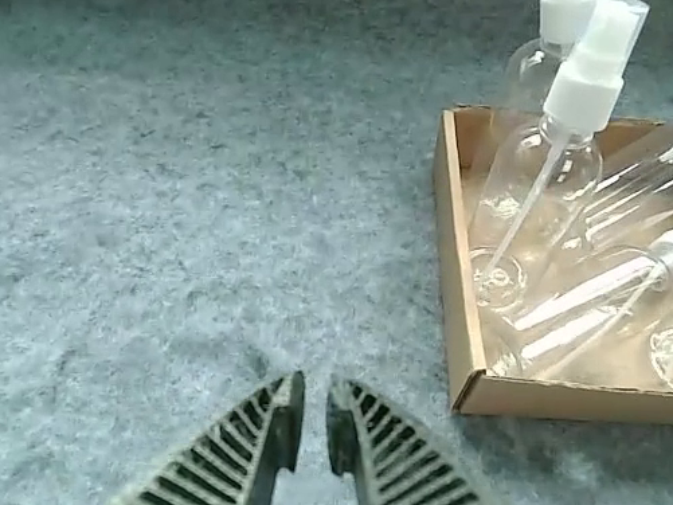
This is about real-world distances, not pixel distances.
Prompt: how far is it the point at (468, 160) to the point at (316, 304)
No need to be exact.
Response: Roughly 13cm in a straight line.

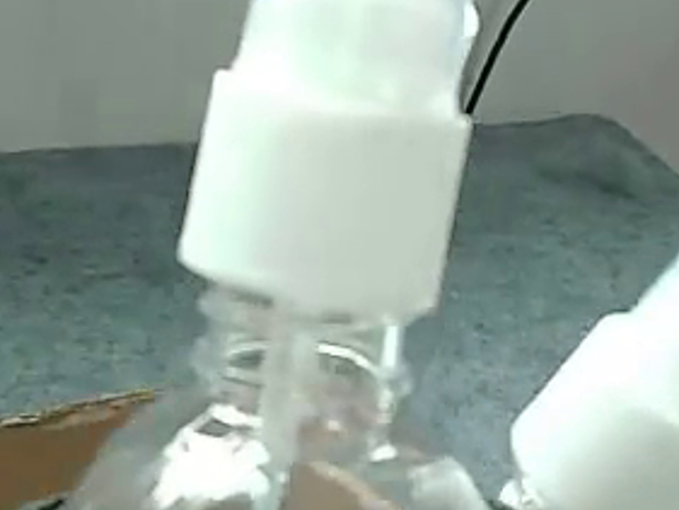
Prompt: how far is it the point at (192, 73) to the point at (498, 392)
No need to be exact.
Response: Roughly 19cm in a straight line.

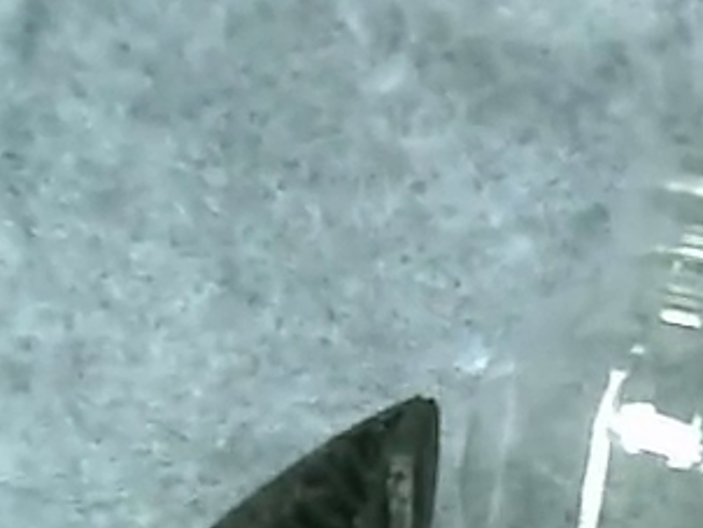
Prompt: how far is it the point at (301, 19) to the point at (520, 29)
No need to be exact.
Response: Roughly 3cm in a straight line.

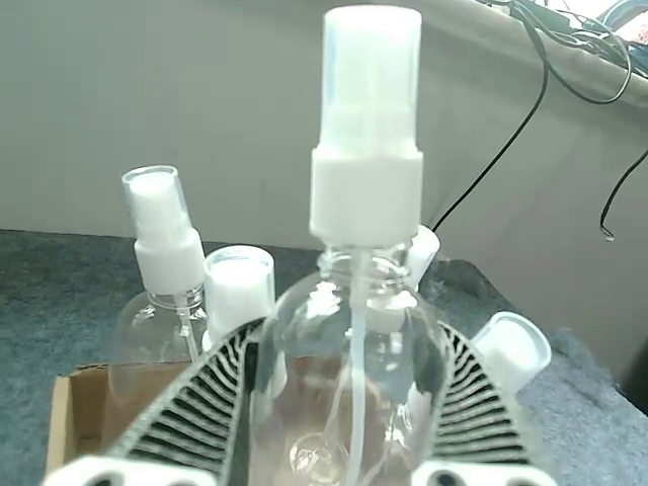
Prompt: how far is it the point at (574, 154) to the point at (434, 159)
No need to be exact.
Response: Roughly 21cm in a straight line.

